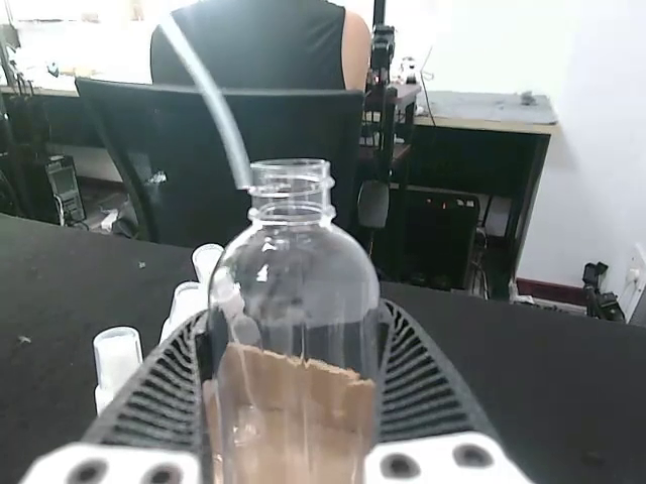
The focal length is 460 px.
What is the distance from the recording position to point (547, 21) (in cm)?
139.8

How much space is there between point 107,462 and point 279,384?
0.044 m

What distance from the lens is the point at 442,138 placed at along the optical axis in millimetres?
1519

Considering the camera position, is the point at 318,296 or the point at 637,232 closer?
the point at 318,296

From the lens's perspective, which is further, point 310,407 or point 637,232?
point 637,232

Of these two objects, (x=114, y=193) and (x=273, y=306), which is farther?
(x=114, y=193)

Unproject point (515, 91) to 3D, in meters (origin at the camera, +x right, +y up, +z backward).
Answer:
(0.662, 0.492, -1.533)

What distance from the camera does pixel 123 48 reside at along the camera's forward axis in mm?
1999

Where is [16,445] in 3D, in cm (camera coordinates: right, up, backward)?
(-20.6, -14.2, -31.4)

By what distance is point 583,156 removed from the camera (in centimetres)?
137.2

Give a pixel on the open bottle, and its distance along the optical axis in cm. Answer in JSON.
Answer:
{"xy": [294, 292], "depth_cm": 10.9}

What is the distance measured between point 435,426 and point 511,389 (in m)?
0.298

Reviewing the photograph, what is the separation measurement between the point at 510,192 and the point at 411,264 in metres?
0.409

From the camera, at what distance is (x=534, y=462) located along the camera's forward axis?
0.962ft

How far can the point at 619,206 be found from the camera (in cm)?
137.6

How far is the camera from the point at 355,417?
0.114 meters

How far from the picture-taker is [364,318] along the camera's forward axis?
4.51 inches

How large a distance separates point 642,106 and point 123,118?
4.313 ft
